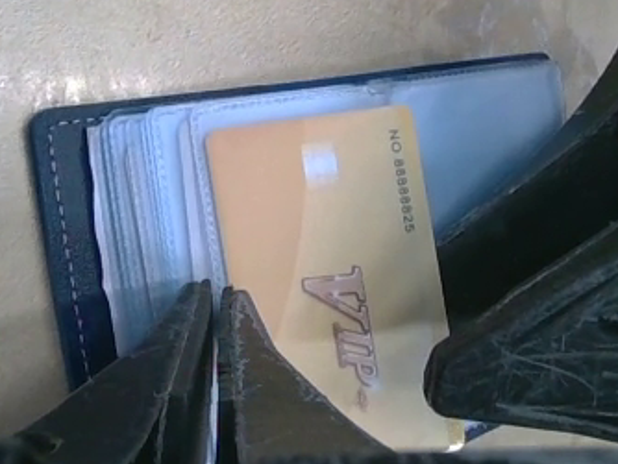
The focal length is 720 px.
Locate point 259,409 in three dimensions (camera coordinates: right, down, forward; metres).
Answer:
(-0.006, 0.021, 0.086)

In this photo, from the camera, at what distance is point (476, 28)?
225 millimetres

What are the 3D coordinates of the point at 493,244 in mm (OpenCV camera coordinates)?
(45, 3, 182)

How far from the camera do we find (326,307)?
165 millimetres

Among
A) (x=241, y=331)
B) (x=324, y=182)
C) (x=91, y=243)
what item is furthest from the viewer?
(x=324, y=182)

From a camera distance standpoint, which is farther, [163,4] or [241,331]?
[163,4]

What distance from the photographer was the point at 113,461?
0.066 m

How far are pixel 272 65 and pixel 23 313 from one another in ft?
0.268

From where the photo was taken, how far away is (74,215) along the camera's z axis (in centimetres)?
13.8

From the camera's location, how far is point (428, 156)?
0.186 m

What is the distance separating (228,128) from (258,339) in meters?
0.055

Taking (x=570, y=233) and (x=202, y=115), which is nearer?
(x=202, y=115)

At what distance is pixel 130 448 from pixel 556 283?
3.70 inches

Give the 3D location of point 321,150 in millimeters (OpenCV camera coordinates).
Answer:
(2, -18, 161)

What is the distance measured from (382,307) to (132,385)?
8.8 centimetres

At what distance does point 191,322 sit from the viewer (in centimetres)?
12.0

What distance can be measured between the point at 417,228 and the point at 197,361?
0.083 meters

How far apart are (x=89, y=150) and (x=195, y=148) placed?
0.071 feet

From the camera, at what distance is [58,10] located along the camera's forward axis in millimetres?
137

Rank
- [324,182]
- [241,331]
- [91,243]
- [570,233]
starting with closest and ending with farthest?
[241,331], [91,243], [324,182], [570,233]

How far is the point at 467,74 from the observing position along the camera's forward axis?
19.6 cm

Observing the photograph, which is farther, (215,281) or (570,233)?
(570,233)

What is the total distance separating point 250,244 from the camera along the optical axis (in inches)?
6.10
